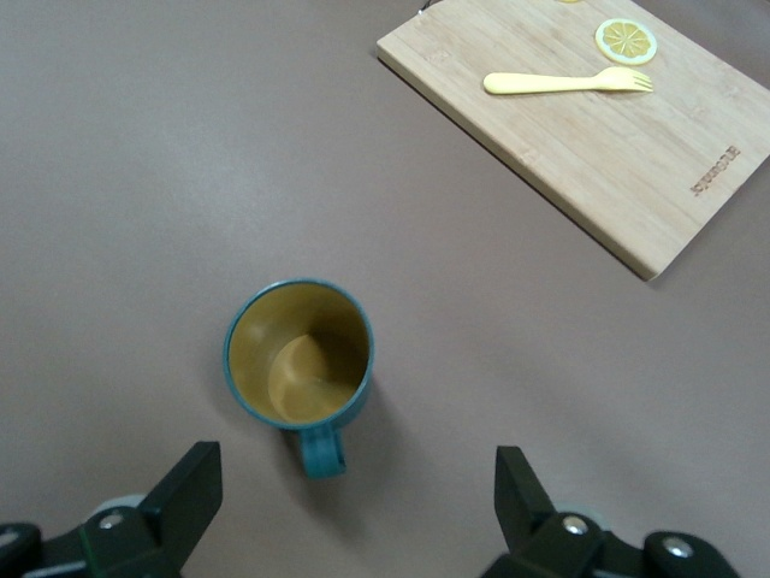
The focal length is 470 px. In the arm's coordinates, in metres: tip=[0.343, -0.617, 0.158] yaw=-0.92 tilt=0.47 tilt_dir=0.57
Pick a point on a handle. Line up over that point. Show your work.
Handle: pixel (321, 442)
Where the gripper would land: (366, 474)
Offset right in the picture ≈ -0.023 m
Offset up in the picture ≈ 0.015 m
Picture right, in the arm's axes = (cos(yaw), sin(yaw)) = (cos(-0.92), sin(-0.92)) = (0.606, -0.796)
Picture up, in the arm's axes = (-sin(yaw), cos(yaw)) = (0.796, 0.606)
Move = offset right × picture right + offset up × picture up = -0.023 × (0.606, -0.796) + 0.015 × (0.796, 0.606) = (-0.002, 0.027) m
Target = tip + move = (0.343, -0.617) + (-0.002, 0.027) = (0.341, -0.590) m
Distance to move = √((-0.002)² + 0.027²) = 0.027 m
Lined up before the move (within 0.02 m)? 0.027 ≥ 0.02, so no
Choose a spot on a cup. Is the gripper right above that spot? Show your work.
Cup: pixel (301, 340)
Where the gripper would land: (366, 474)
Offset right in the picture ≈ -0.048 m
Offset up in the picture ≈ 0.093 m
Picture right, in the arm's axes = (cos(yaw), sin(yaw)) = (cos(-0.92), sin(-0.92)) = (0.606, -0.796)
Picture up, in the arm's axes = (-sin(yaw), cos(yaw)) = (0.796, 0.606)
Move = offset right × picture right + offset up × picture up = -0.048 × (0.606, -0.796) + 0.093 × (0.796, 0.606) = (0.045, 0.095) m
Target = tip + move = (0.343, -0.617) + (0.045, 0.095) = (0.388, -0.522) m
Distance to move = √(0.045² + 0.095²) = 0.105 m
Lined up (within 0.02 m)? 0.105 ≥ 0.02, so no
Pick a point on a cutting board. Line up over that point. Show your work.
Cutting board: pixel (640, 167)
Where the gripper would land: (366, 474)
Offset right in the picture ≈ 0.236 m
Offset up in the picture ≈ 0.242 m
Picture right, in the arm's axes = (cos(yaw), sin(yaw)) = (cos(-0.92), sin(-0.92)) = (0.606, -0.796)
Picture up, in the arm's axes = (-sin(yaw), cos(yaw)) = (0.796, 0.606)
Move = offset right × picture right + offset up × picture up = 0.236 × (0.606, -0.796) + 0.242 × (0.796, 0.606) = (0.336, -0.041) m
Target = tip + move = (0.343, -0.617) + (0.336, -0.041) = (0.679, -0.658) m
Distance to move = √(0.336² + (-0.041)²) = 0.338 m
Lined up before the move (within 0.02 m)? 0.338 ≥ 0.02, so no
